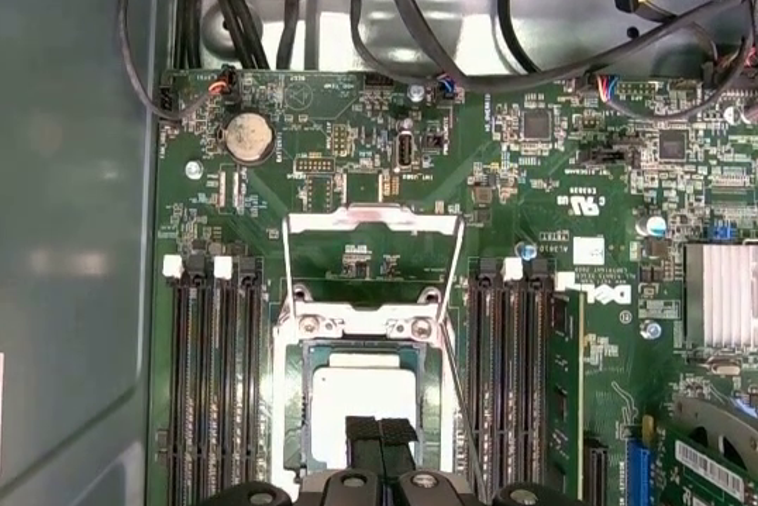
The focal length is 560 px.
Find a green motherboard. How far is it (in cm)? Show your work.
Pixel: (578, 202)
Edges: (153, 295), (690, 304)
Size in pixels = √((690 - 153)² + (304 - 295)²) = 537 px
Actual size ≈ 22.7 cm
Depth = focal length × actual size / size in pixels = 560 × 22.7 / 537 = 23.7 cm
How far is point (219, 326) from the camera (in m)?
0.23
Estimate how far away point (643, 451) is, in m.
0.22
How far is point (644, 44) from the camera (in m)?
0.22
